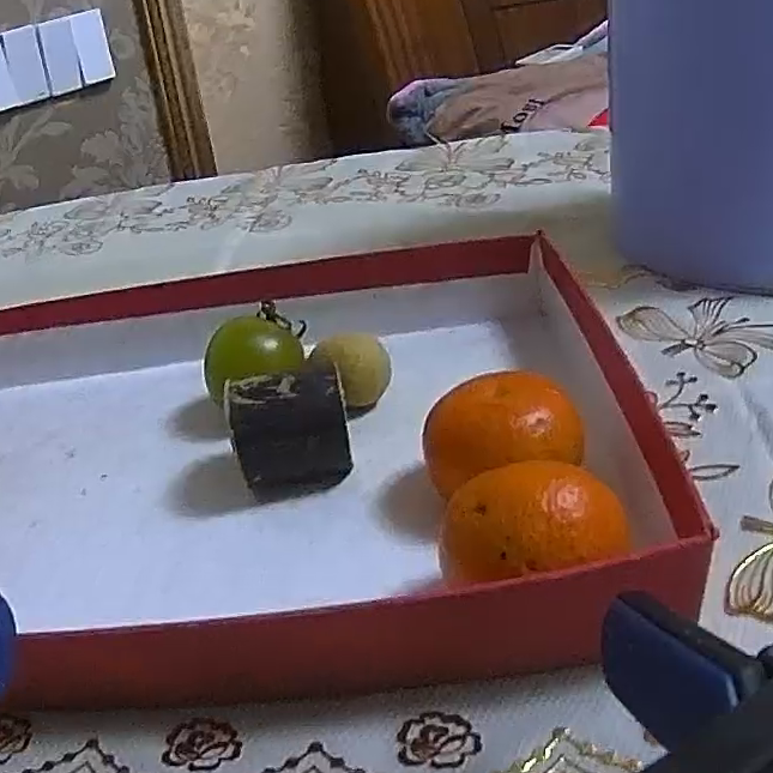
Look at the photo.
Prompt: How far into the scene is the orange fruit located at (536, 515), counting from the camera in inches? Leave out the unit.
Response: 7.3

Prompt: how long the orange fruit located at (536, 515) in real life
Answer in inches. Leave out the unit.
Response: 1.6

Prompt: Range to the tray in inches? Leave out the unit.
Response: 13.3

